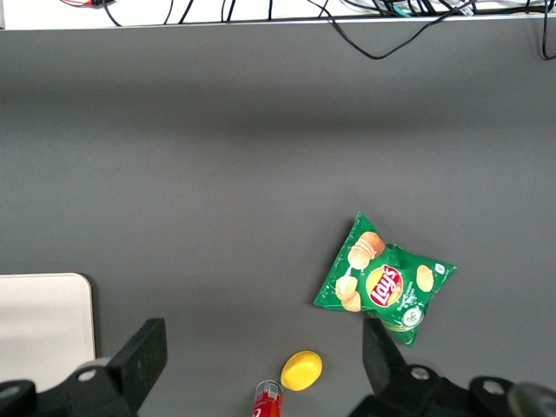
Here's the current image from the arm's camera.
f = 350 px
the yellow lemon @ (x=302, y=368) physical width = 5.8 cm
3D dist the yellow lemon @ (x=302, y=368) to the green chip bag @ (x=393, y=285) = 21.8 cm
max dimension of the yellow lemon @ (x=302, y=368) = 8.1 cm
